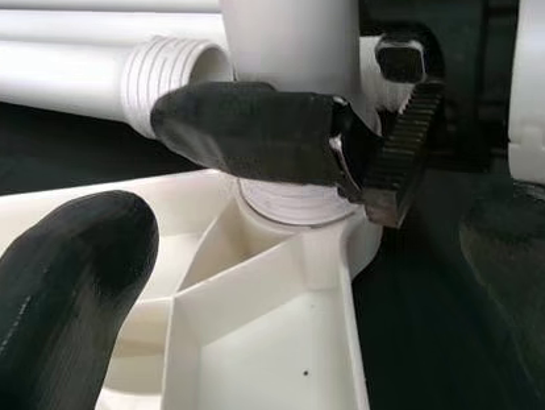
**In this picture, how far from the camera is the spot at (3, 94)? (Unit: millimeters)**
292 millimeters.

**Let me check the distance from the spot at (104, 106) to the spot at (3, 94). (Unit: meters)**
roughly 0.080 meters

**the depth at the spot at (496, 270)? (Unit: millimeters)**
Close to 91 millimeters.

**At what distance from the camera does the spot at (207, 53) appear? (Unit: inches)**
8.5 inches or so.

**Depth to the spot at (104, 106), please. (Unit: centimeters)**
Its depth is about 25.6 centimeters.

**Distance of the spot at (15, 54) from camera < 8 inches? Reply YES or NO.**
NO

